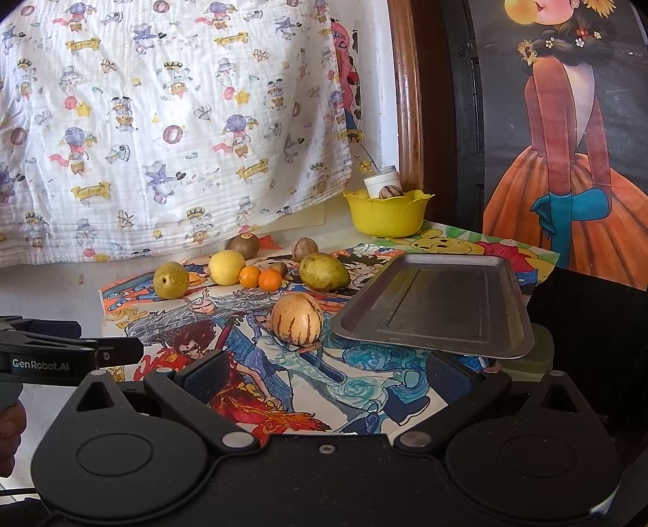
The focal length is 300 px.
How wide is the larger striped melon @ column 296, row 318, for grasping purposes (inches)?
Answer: roughly 1.9 in
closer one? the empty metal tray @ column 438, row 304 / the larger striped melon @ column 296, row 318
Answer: It looks like the larger striped melon is nearer.
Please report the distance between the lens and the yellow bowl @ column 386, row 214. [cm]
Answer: Looks like 62.4 cm.
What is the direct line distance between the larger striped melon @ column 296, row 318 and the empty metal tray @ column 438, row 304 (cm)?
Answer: ~18.1 cm
